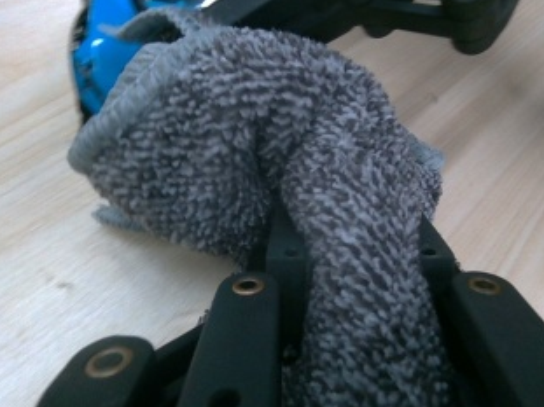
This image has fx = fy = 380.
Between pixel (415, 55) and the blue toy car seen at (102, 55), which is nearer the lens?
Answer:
the blue toy car seen at (102, 55)
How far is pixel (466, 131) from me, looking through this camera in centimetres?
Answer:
15.4 cm
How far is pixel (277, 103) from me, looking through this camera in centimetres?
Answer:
7.6 cm
